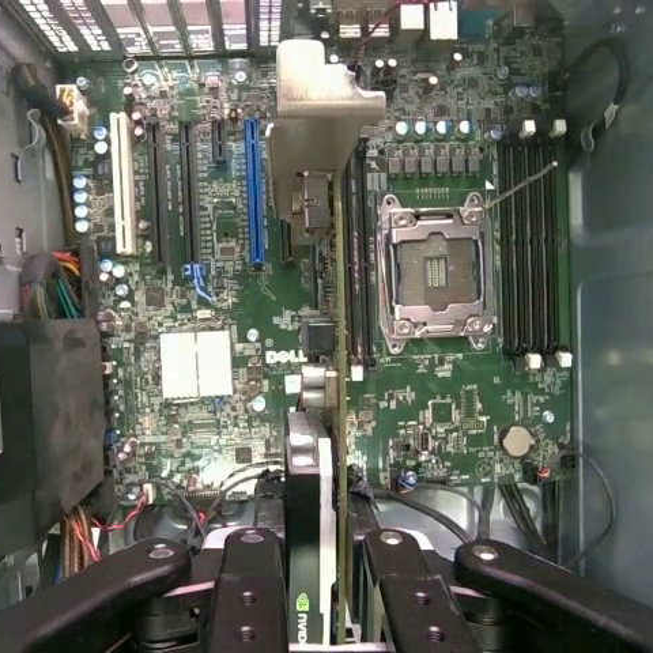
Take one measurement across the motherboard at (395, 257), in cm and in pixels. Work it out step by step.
Physical size ~ 30.2 cm
Opposite edges: (100, 268), (566, 252)
Size in the image = sqrt((566 - 100)**2 + (268 - 252)**2) = 466 px
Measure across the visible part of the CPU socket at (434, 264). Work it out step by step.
Physical size ~ 8.3 cm
Opposite edges: (432, 209), (438, 337)
Size in the image = sqrt((438 - 432)**2 + (337 - 209)**2) = 128 px
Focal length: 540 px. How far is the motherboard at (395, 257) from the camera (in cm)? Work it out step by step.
Depth = focal length * physical size / size in the image = 540 * 30.2 / 466 = 35.0 cm
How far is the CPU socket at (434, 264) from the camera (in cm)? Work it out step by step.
Depth = focal length * physical size / size in the image = 540 * 8.3 / 128 = 35.0 cm
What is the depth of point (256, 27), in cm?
30.7
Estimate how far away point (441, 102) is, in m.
0.346
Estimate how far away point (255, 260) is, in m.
0.337
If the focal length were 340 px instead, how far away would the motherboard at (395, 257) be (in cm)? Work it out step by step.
Depth = focal length * physical size / size in the image = 340 * 30.2 / 466 = 22.0 cm
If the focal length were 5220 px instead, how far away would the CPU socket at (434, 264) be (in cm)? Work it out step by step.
Depth = focal length * physical size / size in the image = 5220 * 8.3 / 128 = 338.5 cm
